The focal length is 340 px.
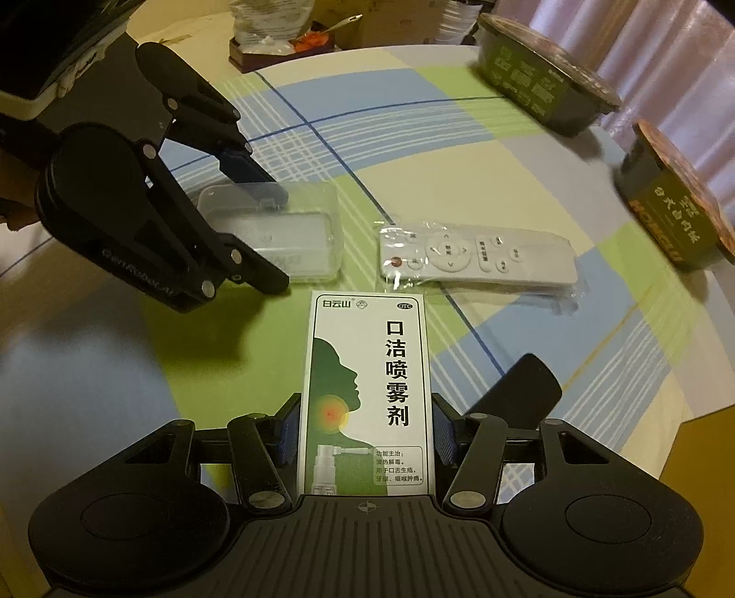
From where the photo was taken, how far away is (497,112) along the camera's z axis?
11.93 inches

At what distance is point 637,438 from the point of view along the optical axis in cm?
17.9

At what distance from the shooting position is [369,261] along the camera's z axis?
19.5 cm

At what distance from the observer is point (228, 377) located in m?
0.155

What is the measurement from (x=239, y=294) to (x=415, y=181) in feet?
0.474

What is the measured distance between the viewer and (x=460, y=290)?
0.199 m

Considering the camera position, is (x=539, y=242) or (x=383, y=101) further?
(x=383, y=101)

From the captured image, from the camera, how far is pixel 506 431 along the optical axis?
84 millimetres

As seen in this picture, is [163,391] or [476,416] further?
[163,391]

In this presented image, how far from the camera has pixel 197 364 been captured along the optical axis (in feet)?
0.505

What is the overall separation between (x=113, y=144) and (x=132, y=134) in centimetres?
1.4

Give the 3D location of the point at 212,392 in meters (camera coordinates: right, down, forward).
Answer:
(-0.073, 0.035, 0.150)

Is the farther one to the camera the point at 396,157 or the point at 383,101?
the point at 383,101

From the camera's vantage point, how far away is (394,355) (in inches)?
4.75

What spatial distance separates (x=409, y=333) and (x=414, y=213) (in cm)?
11.9

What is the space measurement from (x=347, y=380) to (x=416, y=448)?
0.107 ft

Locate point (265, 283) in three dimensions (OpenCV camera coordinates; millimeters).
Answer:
(-50, -18, 167)
